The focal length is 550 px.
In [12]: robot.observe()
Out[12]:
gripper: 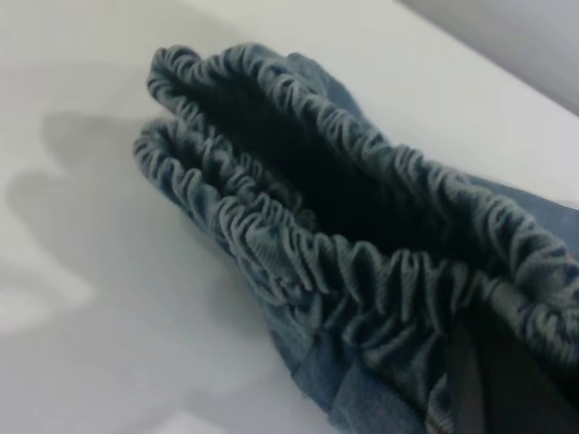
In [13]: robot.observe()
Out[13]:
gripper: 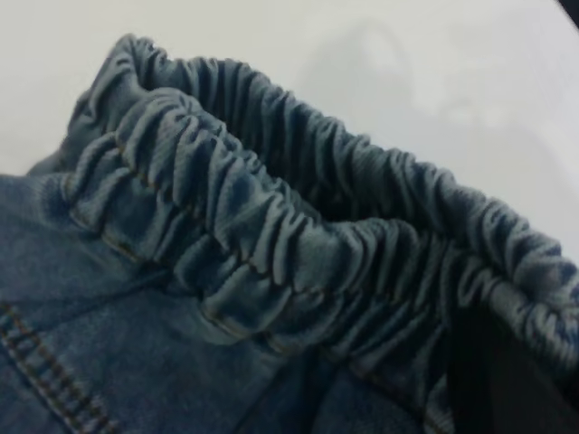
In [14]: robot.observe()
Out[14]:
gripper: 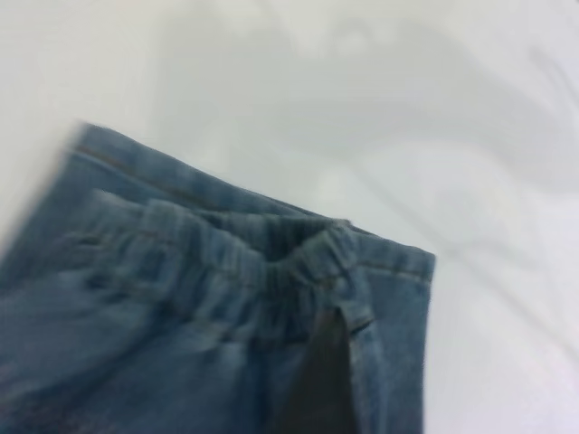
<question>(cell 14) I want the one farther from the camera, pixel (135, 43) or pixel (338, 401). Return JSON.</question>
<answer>{"estimate": "pixel (135, 43)"}</answer>
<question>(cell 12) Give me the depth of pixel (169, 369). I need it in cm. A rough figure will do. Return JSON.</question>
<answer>{"estimate_cm": 20}</answer>
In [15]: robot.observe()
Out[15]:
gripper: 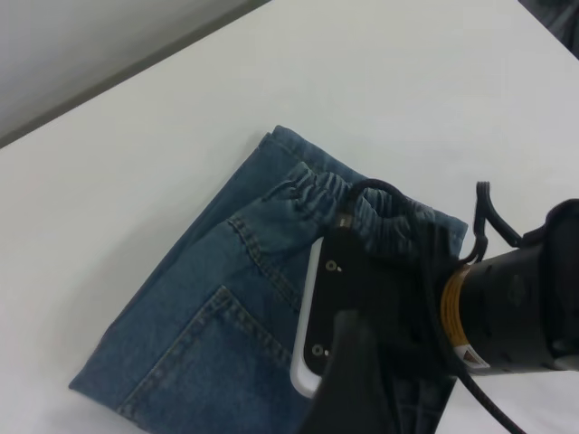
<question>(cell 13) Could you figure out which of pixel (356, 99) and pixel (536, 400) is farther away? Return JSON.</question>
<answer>{"estimate": "pixel (356, 99)"}</answer>
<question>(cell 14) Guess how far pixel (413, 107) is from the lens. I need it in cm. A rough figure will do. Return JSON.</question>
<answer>{"estimate_cm": 30}</answer>
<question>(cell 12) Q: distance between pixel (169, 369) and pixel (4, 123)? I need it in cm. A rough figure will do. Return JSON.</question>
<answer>{"estimate_cm": 10}</answer>
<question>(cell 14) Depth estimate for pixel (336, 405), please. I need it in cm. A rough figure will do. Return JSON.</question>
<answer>{"estimate_cm": 9}</answer>
